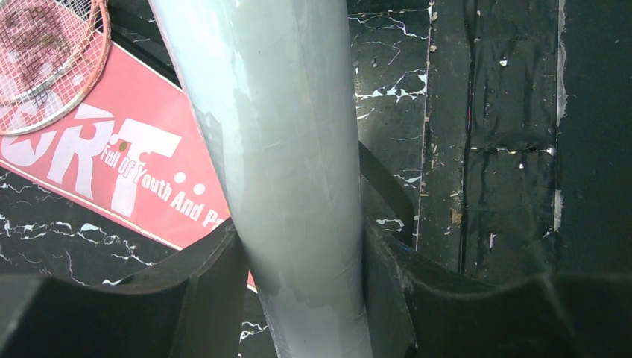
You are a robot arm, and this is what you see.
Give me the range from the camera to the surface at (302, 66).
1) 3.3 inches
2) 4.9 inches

1)

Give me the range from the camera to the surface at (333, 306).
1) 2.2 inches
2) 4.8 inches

2)

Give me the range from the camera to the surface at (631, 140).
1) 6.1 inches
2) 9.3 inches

2)

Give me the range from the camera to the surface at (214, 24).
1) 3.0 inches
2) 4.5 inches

1)

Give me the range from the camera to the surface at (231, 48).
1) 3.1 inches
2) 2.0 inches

1)

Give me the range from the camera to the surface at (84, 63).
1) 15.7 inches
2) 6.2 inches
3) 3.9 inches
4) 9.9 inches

1)

